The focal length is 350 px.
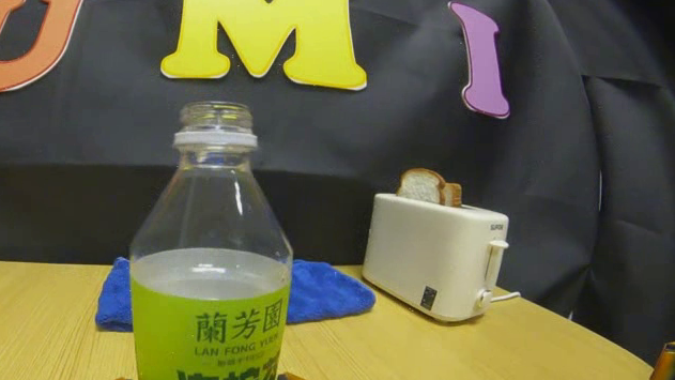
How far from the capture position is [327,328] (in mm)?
335

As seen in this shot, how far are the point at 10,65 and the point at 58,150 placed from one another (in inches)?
8.57

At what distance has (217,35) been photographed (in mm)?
459

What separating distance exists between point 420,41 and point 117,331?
715 millimetres

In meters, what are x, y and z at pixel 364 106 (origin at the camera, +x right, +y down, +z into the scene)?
(0.052, -0.152, 0.547)

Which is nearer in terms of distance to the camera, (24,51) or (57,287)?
(57,287)

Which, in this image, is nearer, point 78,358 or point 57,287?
point 78,358

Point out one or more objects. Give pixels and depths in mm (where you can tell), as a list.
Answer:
- uncapped water bottle [210, 323]
- folded blue cloth [332, 288]: 406 mm
- white toaster [438, 255]: 396 mm

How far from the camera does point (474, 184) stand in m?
0.669

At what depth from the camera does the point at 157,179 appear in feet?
1.366

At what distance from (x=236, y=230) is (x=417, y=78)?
589mm

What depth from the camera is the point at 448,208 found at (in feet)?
1.314

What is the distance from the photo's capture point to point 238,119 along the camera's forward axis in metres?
0.108

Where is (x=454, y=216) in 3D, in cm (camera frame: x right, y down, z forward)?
(13.8, 2.8, 38.3)

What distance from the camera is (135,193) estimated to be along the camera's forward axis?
406 mm

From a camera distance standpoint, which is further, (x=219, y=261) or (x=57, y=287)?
(x=57, y=287)

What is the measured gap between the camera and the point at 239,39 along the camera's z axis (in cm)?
46.9

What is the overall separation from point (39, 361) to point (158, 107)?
0.393 metres
